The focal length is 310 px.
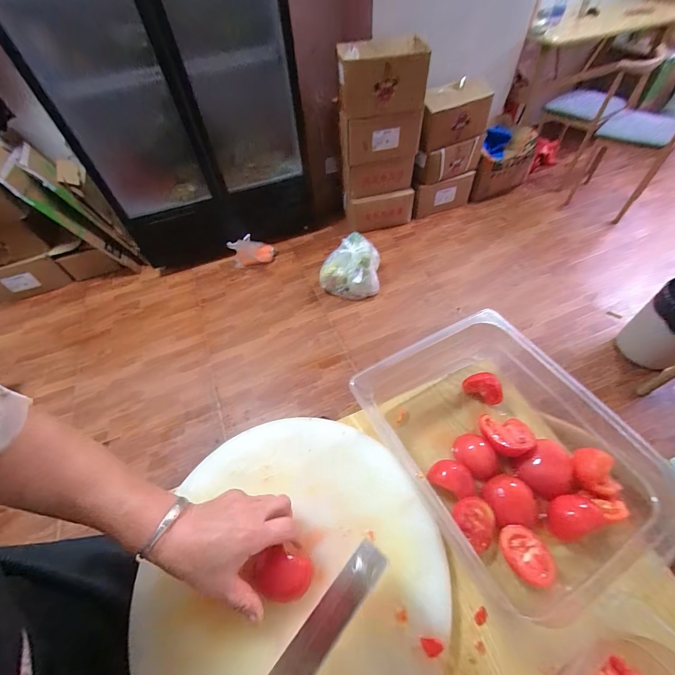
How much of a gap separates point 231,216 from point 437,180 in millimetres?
1249

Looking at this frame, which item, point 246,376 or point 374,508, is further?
point 246,376

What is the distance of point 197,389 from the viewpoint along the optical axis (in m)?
1.340

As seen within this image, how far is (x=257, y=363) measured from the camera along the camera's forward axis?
1449 millimetres

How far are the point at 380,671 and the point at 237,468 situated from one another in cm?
27.4

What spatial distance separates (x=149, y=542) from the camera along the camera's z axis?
0.304m

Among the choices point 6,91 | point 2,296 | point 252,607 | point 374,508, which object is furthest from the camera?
point 2,296

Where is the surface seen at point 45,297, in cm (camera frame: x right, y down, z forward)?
(-154.8, -21.3, 166.8)

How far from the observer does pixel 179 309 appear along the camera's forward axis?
1680 mm

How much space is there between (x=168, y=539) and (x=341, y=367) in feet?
3.530

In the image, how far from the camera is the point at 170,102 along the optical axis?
128.2 centimetres

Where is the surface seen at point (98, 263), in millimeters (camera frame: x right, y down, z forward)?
(-1294, -399, 1703)

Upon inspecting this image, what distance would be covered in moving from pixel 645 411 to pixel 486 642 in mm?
1359

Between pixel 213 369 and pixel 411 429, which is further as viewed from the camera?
pixel 213 369

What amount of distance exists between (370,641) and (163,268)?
1874mm

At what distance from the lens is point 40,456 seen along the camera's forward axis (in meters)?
0.296

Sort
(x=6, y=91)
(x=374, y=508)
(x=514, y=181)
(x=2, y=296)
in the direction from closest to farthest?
(x=374, y=508), (x=6, y=91), (x=2, y=296), (x=514, y=181)

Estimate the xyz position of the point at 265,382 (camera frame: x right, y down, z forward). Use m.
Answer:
(-0.316, 0.196, 1.378)

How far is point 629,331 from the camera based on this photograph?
4.209 feet

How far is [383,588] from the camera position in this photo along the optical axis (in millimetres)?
360

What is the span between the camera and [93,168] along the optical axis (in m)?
1.403

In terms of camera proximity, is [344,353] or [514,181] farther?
[514,181]

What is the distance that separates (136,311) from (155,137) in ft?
2.729
